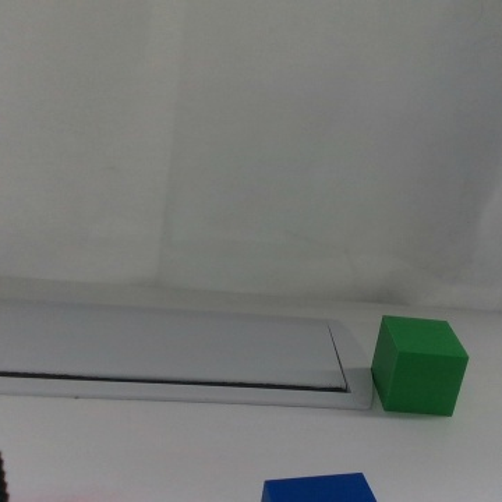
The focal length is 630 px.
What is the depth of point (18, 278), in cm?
55.9
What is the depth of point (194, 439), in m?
0.384
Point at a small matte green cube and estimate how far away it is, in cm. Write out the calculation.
Position in the image: (419, 367)
Edge pixels: (373, 361), (465, 370)
Span in the image = √((465 - 373)² + (370 - 361)²) = 92 px
True span ≈ 6.5 cm
Depth = focal length × true span / span in the image = 630 × 6.5 / 92 = 44.5 cm
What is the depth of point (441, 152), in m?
0.543
